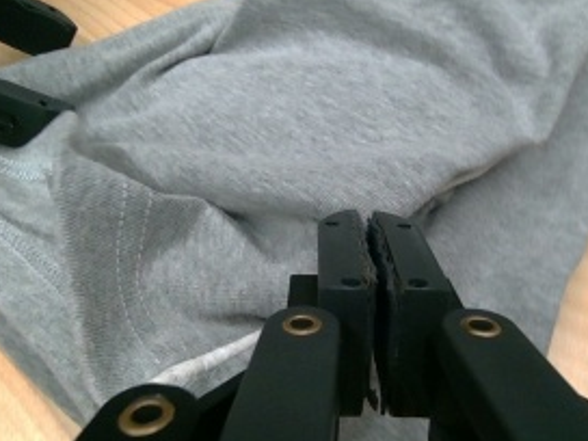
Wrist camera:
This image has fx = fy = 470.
How much distance separates the camera from the spot at pixel (331, 299)? Measure in cm. Digits only. 8.1
I'd like to know how much farther the spot at pixel (357, 61) is than the spot at pixel (424, 262) from where the camera is. Measure in cm. Digits only. 9.8
Need depth of the spot at pixel (532, 169) from the camera. Measure in cm. Digits only. 16.4
Which has the larger depth value, the spot at pixel (478, 24) or the spot at pixel (489, 184)? spot at pixel (478, 24)
Are the camera and the spot at pixel (29, 18) separated by more than 10 cm? Return a boolean. True
Work out how far the spot at pixel (424, 262) is from the spot at pixel (478, 24). Measure in cm. Digits only. 14.2
